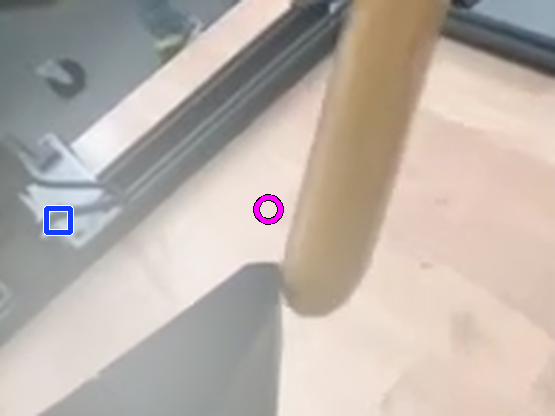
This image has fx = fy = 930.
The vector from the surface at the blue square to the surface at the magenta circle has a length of 188 millimeters.
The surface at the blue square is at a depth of 775 millimeters.
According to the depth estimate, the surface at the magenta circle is 703 millimeters from the camera.
